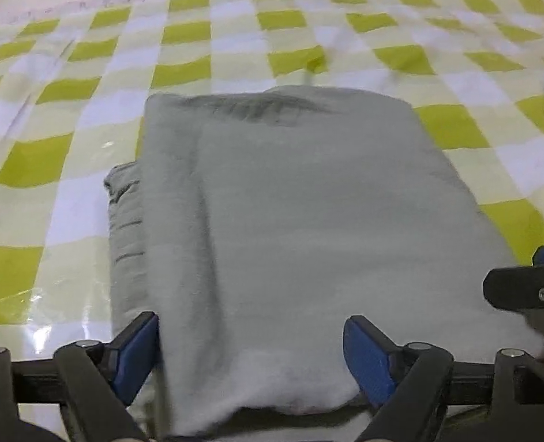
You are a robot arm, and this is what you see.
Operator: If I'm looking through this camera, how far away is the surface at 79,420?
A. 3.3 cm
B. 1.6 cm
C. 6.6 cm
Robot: C
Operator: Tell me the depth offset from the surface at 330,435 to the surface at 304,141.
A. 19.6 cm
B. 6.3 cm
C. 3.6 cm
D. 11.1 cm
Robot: D
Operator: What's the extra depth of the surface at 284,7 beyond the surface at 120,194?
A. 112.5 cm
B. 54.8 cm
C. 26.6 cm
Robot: C
